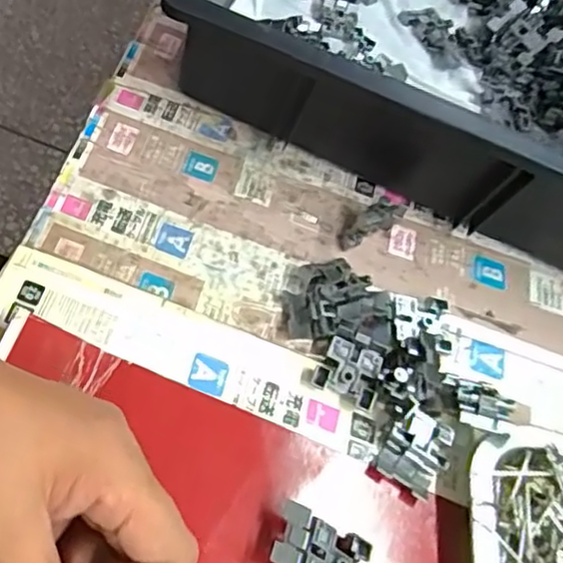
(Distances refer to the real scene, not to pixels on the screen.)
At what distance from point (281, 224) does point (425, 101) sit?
0.111 meters

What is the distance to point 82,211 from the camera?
1.232 ft

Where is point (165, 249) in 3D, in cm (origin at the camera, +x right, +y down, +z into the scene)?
(-7.0, -2.0, 38.3)

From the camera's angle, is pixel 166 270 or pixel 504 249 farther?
pixel 504 249

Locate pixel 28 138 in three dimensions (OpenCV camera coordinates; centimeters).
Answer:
(-49.2, -27.8, 116.6)

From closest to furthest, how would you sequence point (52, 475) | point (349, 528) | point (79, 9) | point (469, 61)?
point (52, 475) < point (349, 528) < point (469, 61) < point (79, 9)

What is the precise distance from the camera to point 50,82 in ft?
4.063

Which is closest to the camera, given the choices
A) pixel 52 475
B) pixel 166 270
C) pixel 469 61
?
pixel 52 475

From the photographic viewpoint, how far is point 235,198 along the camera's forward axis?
41.5 centimetres

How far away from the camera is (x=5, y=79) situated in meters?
1.229

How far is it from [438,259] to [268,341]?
0.133 m

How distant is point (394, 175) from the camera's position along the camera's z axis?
1.448 ft

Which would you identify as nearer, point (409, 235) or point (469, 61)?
point (409, 235)

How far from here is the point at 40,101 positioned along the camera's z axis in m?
1.217

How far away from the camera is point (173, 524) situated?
9.86 inches

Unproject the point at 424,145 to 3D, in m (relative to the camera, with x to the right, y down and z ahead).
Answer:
(0.079, -0.082, 0.395)

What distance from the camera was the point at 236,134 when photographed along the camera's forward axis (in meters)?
0.438

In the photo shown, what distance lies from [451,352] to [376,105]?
0.145m

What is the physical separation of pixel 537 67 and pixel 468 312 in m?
0.209

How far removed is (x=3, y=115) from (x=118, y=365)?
1038 mm

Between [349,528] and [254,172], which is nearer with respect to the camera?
[349,528]

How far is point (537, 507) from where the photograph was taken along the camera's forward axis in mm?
370

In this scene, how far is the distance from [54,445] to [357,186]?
283 millimetres
